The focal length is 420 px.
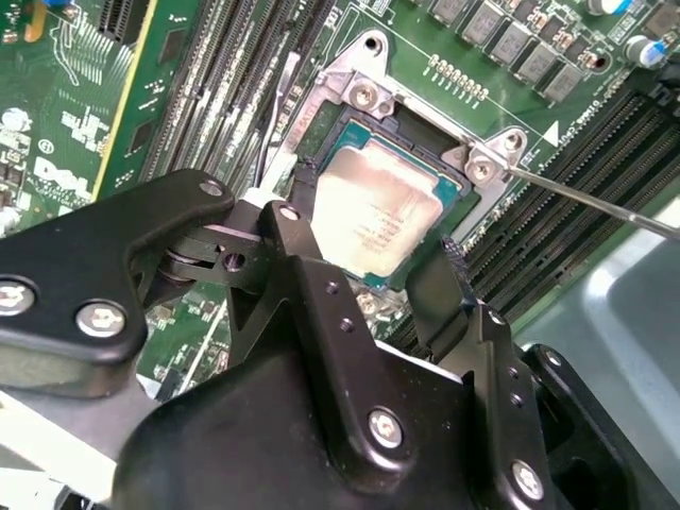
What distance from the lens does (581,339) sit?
159mm

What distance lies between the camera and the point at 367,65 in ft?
0.42

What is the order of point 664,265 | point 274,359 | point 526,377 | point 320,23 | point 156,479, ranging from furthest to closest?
point 664,265 → point 320,23 → point 526,377 → point 274,359 → point 156,479

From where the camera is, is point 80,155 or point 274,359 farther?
point 80,155

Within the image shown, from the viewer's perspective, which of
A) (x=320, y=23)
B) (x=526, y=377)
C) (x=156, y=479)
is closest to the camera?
(x=156, y=479)

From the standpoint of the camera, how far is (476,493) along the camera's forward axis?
6.6 centimetres

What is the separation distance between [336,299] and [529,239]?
104 millimetres

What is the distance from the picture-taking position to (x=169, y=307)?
7.45 inches

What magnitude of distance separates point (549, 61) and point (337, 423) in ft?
0.39

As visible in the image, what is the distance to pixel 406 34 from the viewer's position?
12.5cm

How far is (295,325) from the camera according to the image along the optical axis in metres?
0.08

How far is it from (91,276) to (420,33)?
0.362ft

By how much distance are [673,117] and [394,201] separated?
0.294 ft

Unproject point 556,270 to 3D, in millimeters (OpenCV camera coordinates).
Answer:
(86, 7, 166)

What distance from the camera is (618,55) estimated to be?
12.5 cm

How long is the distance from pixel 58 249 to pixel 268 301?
4.2 centimetres

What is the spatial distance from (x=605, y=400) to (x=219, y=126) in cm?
15.8

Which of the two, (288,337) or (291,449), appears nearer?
(291,449)

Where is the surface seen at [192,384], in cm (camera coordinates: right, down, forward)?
(-7.5, 6.7, 21.6)

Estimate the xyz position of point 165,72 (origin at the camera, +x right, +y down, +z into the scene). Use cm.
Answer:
(-5.0, -5.2, 12.0)

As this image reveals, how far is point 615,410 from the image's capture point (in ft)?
0.44

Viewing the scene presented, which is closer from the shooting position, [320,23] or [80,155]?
[320,23]

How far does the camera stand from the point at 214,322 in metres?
0.19
